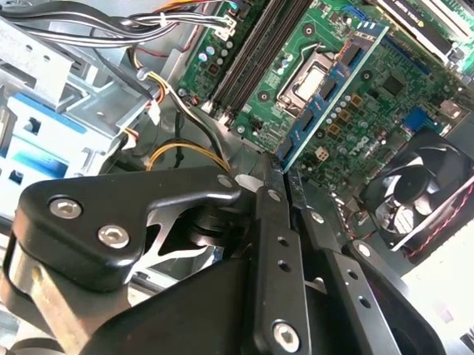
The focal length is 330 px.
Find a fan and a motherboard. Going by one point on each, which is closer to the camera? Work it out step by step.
Fan: pixel (404, 197), depth ~ 29.2 cm
Motherboard: pixel (291, 67), depth ~ 32.8 cm
Depths: 29.2 < 32.8
Answer: fan
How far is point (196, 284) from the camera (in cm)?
7.8
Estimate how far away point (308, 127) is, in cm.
16.0
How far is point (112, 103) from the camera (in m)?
0.252
